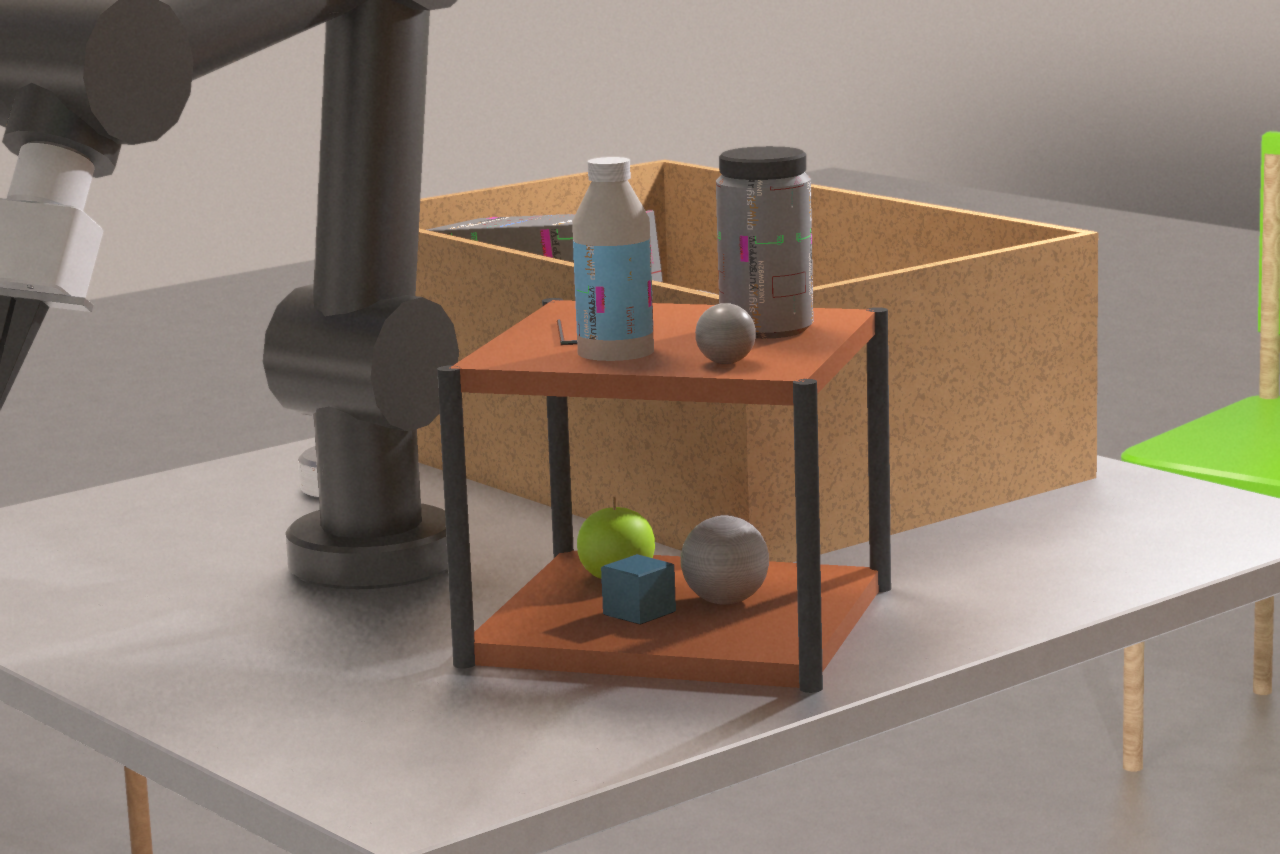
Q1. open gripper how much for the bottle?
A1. Just about 0.05 m.

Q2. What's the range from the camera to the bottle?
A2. 2.00 m from the camera.

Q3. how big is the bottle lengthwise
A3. It measures roughly 0.14 m.

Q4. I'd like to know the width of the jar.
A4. Somewhere near 0.07 m.

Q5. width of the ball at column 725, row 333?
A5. Probably around 0.04 m.

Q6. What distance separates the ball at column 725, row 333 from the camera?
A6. Its depth is about 1.97 m.

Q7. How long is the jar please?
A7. 0.14 m end to end.

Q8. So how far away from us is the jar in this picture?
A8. I'd say 2.04 m.

